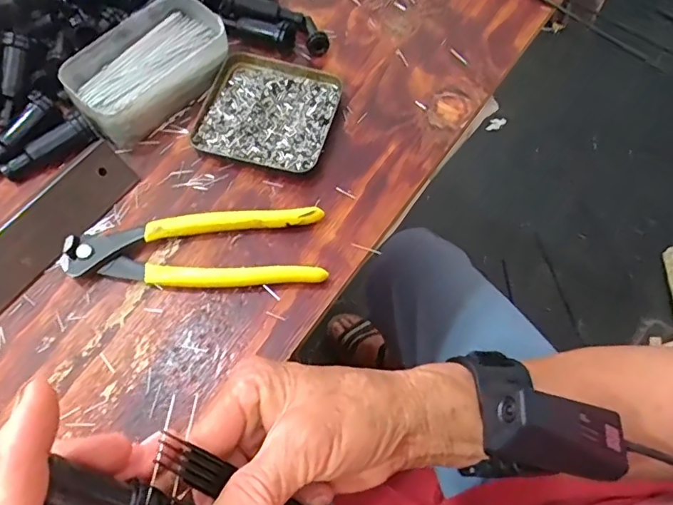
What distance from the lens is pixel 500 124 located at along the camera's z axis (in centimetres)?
118.8

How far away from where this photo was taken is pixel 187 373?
0.311 m

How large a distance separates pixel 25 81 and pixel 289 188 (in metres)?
0.207

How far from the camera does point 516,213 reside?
1.460 metres

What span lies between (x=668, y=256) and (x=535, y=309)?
314mm

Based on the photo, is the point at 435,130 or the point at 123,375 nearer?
the point at 123,375

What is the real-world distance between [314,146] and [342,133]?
30mm

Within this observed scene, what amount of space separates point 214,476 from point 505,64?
0.360 m

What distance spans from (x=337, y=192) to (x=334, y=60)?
0.125 metres

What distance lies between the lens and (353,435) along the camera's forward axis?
8.96 inches

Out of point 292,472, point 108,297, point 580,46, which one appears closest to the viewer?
point 292,472

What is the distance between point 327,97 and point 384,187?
8.6 cm

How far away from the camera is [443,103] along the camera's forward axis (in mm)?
398

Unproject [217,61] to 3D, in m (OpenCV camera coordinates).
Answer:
(-0.092, -0.146, 0.389)

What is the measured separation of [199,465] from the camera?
21.8 cm

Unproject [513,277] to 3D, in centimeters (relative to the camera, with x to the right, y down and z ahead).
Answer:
(38.9, 5.4, 111.3)

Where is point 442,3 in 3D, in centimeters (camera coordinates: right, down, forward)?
(9.1, -21.4, 43.6)

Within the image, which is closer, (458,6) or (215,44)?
(215,44)

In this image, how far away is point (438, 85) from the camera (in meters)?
0.401

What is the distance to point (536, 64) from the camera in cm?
93.1

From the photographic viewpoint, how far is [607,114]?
1065 mm

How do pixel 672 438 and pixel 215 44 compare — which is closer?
pixel 672 438

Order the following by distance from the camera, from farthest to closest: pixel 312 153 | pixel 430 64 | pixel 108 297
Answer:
pixel 430 64, pixel 312 153, pixel 108 297
